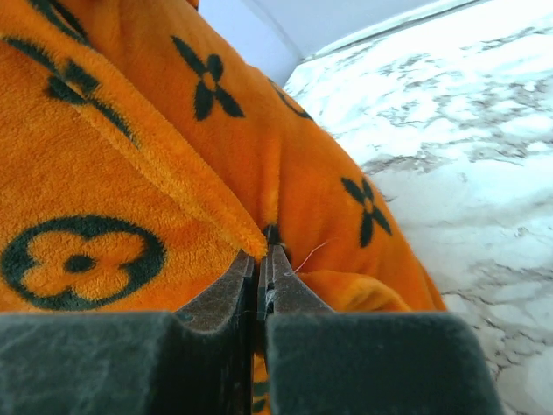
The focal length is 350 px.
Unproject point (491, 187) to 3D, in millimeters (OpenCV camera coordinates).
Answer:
(185, -17, 292)

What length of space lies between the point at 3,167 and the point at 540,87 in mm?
393

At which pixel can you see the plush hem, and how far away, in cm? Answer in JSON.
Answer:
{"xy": [110, 154], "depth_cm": 13.2}

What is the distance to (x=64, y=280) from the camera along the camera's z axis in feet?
0.452

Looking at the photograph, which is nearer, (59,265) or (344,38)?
(59,265)

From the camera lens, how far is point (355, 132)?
1.630 feet

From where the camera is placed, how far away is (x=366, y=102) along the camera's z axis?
51.8 centimetres

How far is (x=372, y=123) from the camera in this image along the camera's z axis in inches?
18.75

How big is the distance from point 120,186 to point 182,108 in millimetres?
41

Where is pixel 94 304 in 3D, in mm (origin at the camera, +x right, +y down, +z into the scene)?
(-75, 40, 142)

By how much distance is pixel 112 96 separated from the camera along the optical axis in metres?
0.121

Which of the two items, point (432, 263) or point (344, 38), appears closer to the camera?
point (432, 263)

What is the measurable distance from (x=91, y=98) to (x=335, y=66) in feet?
2.076

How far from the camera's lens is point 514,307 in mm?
233

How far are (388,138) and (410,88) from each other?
0.080 m

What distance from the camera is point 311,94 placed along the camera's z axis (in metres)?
0.696

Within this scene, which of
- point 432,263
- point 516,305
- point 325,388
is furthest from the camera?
point 432,263

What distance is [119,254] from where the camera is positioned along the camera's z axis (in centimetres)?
13.9
